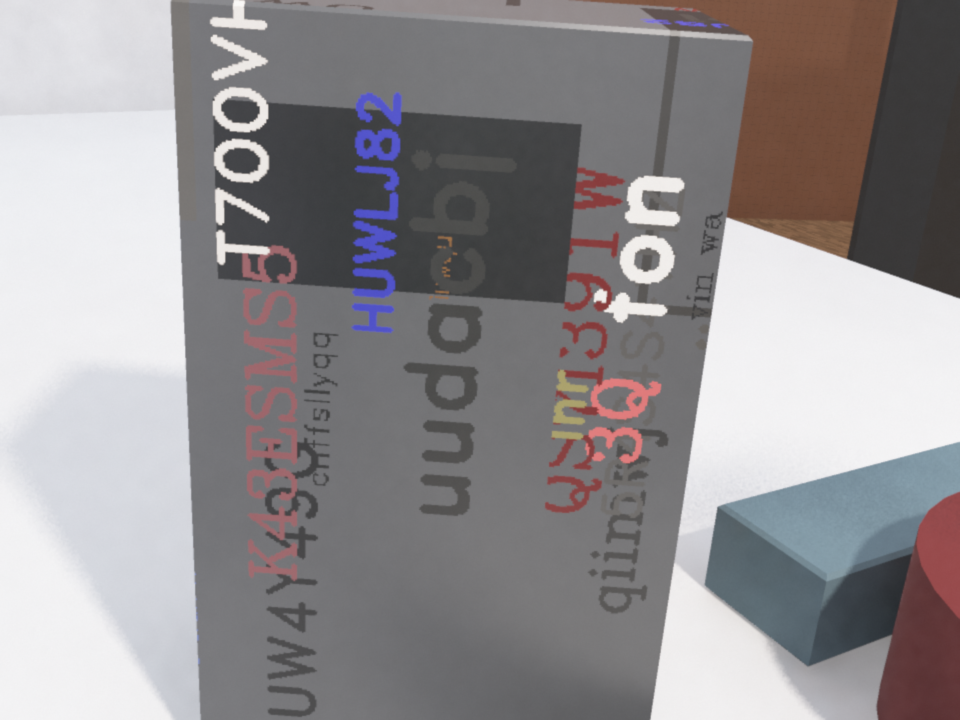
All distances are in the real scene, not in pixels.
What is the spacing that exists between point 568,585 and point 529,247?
7.2 centimetres

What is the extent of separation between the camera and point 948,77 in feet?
4.111

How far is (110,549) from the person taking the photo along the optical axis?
0.321 metres

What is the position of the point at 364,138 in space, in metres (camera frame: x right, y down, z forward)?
(-0.020, -0.039, 0.190)

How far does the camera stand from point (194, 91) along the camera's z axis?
0.188 meters

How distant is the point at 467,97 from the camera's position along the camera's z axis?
18.7cm

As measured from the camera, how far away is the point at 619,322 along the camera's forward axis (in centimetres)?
20.1

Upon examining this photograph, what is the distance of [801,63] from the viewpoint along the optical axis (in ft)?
11.541

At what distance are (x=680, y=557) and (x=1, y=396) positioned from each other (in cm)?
26.0

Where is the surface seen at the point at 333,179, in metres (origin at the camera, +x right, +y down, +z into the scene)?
(-0.026, -0.032, 0.193)

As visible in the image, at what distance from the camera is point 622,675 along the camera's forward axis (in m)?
0.230

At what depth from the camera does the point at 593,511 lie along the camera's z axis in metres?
0.216

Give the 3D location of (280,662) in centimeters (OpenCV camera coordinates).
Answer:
(-4.3, 6.5, 23.2)

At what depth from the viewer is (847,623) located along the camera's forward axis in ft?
0.952

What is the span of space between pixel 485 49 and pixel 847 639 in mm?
195

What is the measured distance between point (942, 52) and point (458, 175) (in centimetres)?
123.4

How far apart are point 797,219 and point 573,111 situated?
371.9 cm

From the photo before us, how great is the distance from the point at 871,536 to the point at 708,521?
0.068 meters
